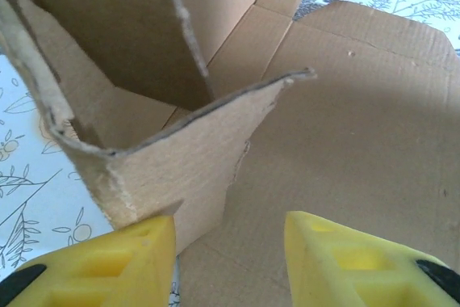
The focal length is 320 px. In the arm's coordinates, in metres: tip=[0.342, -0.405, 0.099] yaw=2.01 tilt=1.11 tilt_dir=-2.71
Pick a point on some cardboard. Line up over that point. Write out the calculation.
Cardboard: pixel (135, 3)
Going straight down, the gripper lands at: (228, 278)
Gap right in the picture ≈ -0.015 m
Gap up in the picture ≈ 0.013 m
Picture right, in the arm's axes = (cos(yaw), sin(yaw)) = (cos(2.01), sin(2.01)) = (-0.425, 0.905)
Picture up, in the arm's axes = (-sin(yaw), cos(yaw)) = (-0.905, -0.425)
Move = gap right × picture right + gap up × picture up = -0.015 × (-0.425, 0.905) + 0.013 × (-0.905, -0.425) = (-0.005, -0.019) m
New position = tip + move = (0.342, -0.405) + (-0.005, -0.019) = (0.337, -0.424) m
Distance to move = √((-0.005)² + (-0.019)²) = 0.01965 m
Lined up already (within 0.02 m)? 0.01965 < 0.02, so yes
